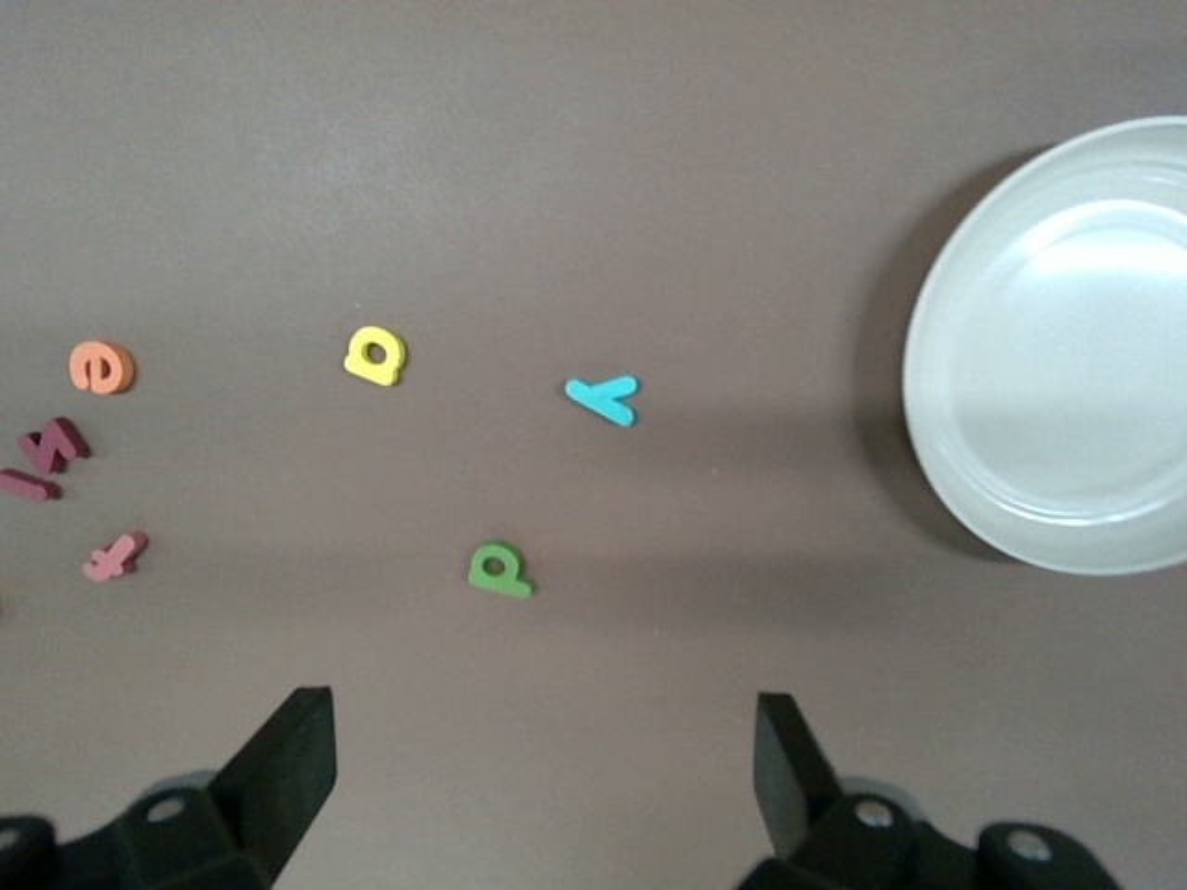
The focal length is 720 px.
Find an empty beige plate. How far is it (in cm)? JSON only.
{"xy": [1069, 369], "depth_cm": 33.0}
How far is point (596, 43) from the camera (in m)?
0.310
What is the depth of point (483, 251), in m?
0.331
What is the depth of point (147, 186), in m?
0.328
